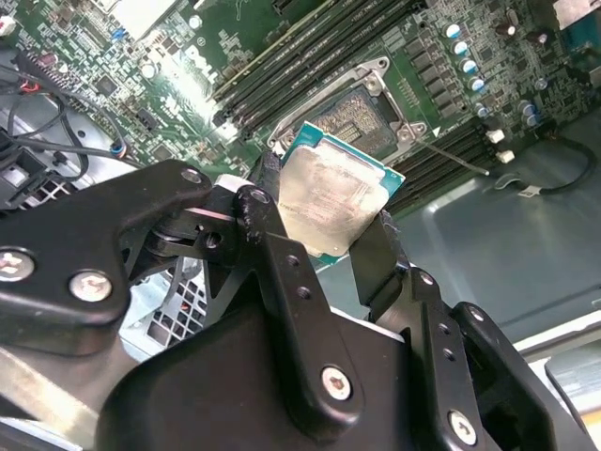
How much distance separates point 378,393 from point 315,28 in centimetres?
22.6

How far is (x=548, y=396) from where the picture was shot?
90mm

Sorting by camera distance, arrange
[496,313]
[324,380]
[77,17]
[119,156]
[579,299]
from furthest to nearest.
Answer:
[119,156] > [77,17] > [496,313] > [579,299] > [324,380]

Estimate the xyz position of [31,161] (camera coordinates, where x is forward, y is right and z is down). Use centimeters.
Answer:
(23.8, -17.3, -4.1)

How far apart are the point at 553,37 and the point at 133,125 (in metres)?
0.293

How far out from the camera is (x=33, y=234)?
0.063 meters

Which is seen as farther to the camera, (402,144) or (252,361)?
(402,144)

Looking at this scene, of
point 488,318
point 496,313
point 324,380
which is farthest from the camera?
point 496,313

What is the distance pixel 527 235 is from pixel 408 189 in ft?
0.306

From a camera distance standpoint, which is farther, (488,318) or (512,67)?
(512,67)

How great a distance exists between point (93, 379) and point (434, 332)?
0.238 feet

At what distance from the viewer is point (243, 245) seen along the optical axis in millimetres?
98

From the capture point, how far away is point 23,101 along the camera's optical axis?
26.7 cm

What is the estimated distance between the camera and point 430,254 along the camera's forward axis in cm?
27.5

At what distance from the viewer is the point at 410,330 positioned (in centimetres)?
9.5

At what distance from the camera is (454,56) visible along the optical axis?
0.245m

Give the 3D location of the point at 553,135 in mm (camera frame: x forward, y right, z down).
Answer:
(265, 183, -63)

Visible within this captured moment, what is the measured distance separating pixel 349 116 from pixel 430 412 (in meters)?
0.228

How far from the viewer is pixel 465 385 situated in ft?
0.256

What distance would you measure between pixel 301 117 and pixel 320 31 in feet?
0.189

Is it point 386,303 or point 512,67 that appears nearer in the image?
point 386,303

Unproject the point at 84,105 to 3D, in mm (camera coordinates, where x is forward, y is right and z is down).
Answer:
(265, -154, -85)

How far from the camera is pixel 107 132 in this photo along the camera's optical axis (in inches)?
10.93
